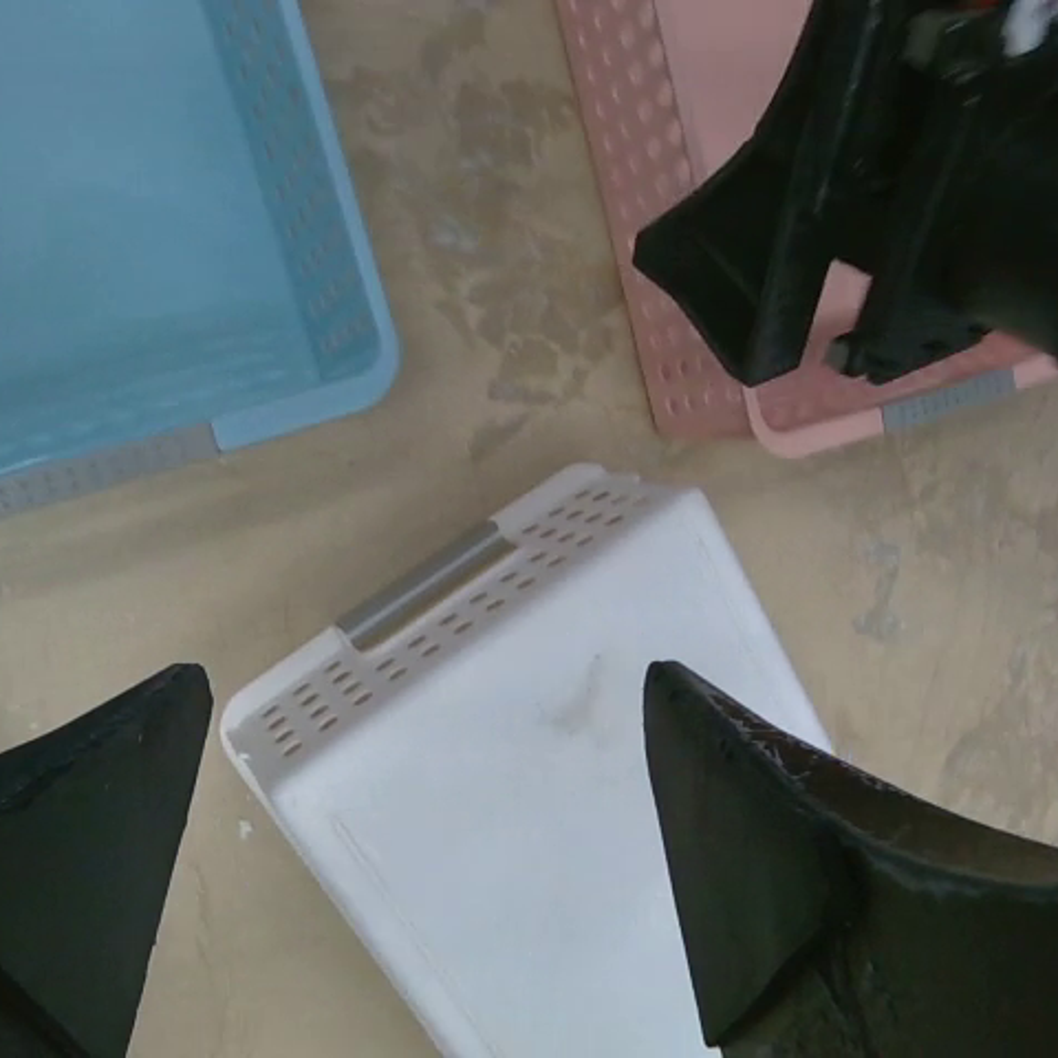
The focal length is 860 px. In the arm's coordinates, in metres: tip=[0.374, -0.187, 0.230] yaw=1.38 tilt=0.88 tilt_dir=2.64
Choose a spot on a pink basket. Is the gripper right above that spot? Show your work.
Pink basket: at (673, 76)
Where the gripper would land: (264, 592)
Offset right in the picture ≈ 0.136 m
Offset up in the picture ≈ 0.193 m
Picture right, in the arm's axes = (cos(yaw), sin(yaw)) = (cos(1.38), sin(1.38)) = (0.190, 0.982)
Picture up, in the arm's axes = (-sin(yaw), cos(yaw)) = (-0.982, 0.190)
Move = offset right × picture right + offset up × picture up = 0.136 × (0.190, 0.982) + 0.193 × (-0.982, 0.190) = (-0.164, 0.170) m
Target = tip + move = (0.374, -0.187) + (-0.164, 0.170) = (0.210, -0.017) m
Length of the move = √((-0.164)² + 0.170²) = 0.236 m
Lined up (within 0.02 m)? 0.236 ≥ 0.02, so no
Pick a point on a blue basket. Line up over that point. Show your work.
Blue basket: at (67, 258)
Where the gripper would land: (264, 592)
Offset right in the picture ≈ -0.073 m
Offset up in the picture ≈ 0.127 m
Picture right, in the arm's axes = (cos(yaw), sin(yaw)) = (cos(1.38), sin(1.38)) = (0.190, 0.982)
Picture up, in the arm's axes = (-sin(yaw), cos(yaw)) = (-0.982, 0.190)
Move = offset right × picture right + offset up × picture up = -0.073 × (0.190, 0.982) + 0.127 × (-0.982, 0.190) = (-0.139, -0.048) m
Target = tip + move = (0.374, -0.187) + (-0.139, -0.048) = (0.235, -0.235) m
Length of the move = √((-0.139)² + (-0.048)²) = 0.147 m
Lined up already (within 0.02 m)? 0.147 ≥ 0.02, so no
